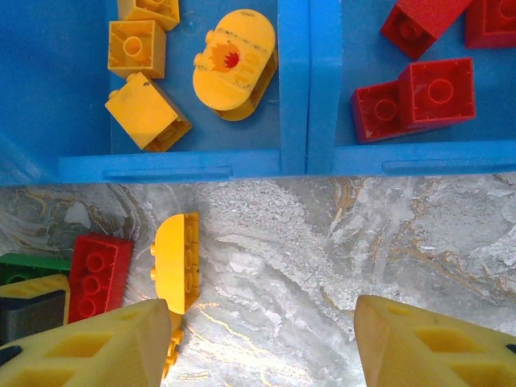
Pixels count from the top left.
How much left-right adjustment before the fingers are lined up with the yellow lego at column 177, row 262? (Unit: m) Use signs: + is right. -0.052
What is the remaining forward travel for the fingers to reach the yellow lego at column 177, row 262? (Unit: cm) 9.1
